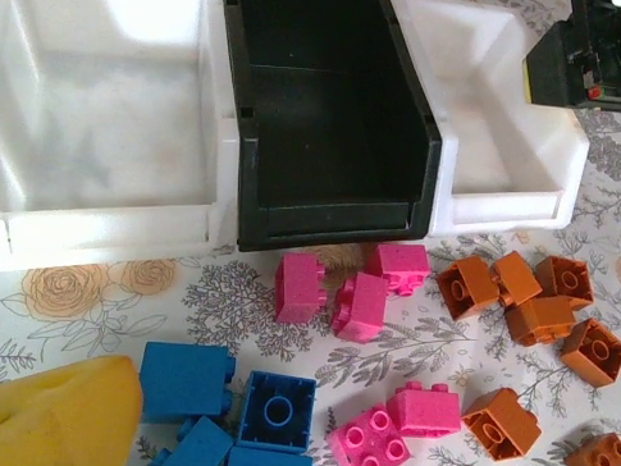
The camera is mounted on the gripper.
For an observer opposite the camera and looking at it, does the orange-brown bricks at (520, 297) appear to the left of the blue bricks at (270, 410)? yes
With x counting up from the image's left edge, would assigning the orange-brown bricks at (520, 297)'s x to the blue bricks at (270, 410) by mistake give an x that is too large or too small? too large
